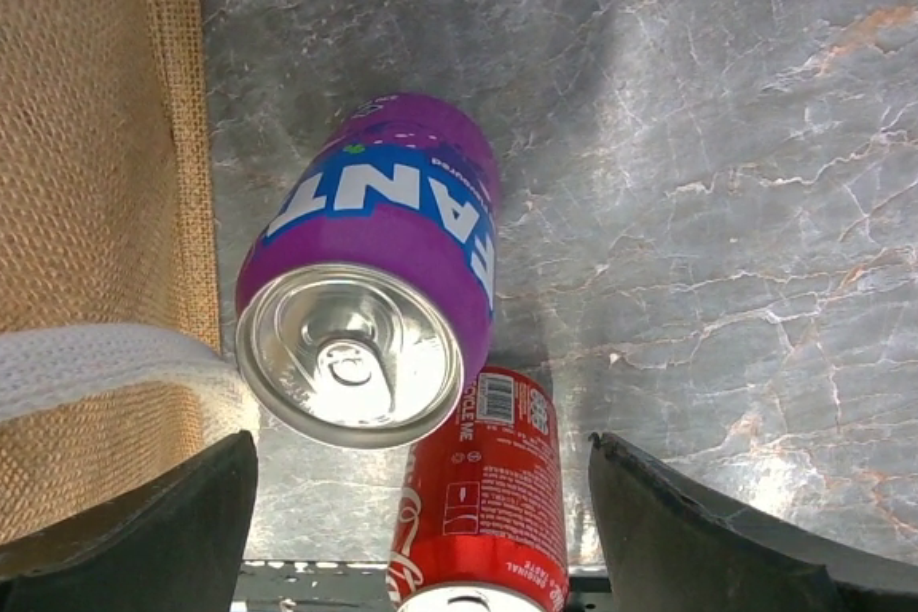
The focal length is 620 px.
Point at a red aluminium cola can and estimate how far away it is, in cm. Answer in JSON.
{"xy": [477, 572], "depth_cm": 19.7}
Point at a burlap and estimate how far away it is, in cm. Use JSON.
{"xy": [66, 207], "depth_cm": 15.3}
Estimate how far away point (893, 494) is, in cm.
30.5
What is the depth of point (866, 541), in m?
0.328
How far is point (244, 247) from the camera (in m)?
0.258
